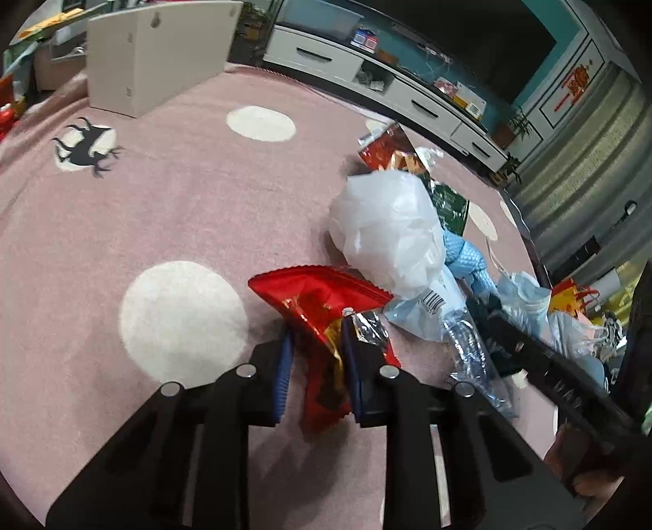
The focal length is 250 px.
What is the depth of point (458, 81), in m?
1.363
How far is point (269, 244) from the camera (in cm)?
15.9
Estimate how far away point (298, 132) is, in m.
0.240
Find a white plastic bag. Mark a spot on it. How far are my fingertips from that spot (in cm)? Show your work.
Where the fingertips would meet: at (315, 327), depth ≈ 13.1 cm
White plastic bag: at (386, 227), depth ≈ 12.1 cm
Forward = object depth − fingertip depth = 12.1 − 13.1 = -1.0 cm
Right of the fingertips ≈ 3.5 cm
Down from the fingertips ≈ -5.2 cm
Total distance = √(forward² + right² + down²) = √((-1.0)² + 3.5² + (-5.2)²) = 6.3 cm
